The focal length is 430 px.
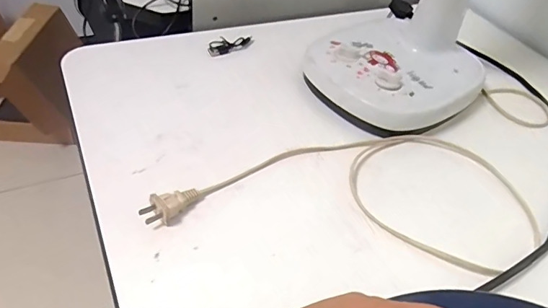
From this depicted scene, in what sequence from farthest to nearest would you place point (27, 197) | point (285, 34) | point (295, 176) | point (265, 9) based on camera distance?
point (27, 197) > point (265, 9) > point (285, 34) > point (295, 176)

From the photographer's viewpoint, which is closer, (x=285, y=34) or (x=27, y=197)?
(x=285, y=34)

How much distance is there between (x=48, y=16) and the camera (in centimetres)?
137.6

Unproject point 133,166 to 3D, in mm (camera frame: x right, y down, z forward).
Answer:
(-139, 13, 422)

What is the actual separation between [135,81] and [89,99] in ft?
0.203

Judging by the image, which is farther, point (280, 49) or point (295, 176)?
point (280, 49)

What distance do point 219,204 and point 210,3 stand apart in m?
0.382

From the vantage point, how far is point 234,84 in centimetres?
54.9

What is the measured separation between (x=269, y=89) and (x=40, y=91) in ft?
3.563

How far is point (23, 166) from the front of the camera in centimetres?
131.7

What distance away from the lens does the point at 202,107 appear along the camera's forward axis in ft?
1.669

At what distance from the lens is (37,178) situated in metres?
1.299

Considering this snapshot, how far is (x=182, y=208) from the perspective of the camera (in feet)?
1.283

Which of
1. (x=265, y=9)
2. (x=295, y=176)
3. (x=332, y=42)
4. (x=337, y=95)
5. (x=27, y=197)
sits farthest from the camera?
(x=27, y=197)

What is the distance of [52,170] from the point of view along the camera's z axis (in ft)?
4.329

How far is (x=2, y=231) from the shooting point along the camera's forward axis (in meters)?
1.278

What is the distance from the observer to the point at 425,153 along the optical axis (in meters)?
0.494

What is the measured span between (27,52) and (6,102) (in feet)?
0.615

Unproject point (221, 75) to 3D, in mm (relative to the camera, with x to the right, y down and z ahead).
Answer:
(-68, -102, 558)

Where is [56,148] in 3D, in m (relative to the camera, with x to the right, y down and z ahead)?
(-0.702, -0.016, 1.368)

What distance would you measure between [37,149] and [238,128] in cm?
111.8

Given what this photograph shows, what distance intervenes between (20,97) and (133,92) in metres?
1.043
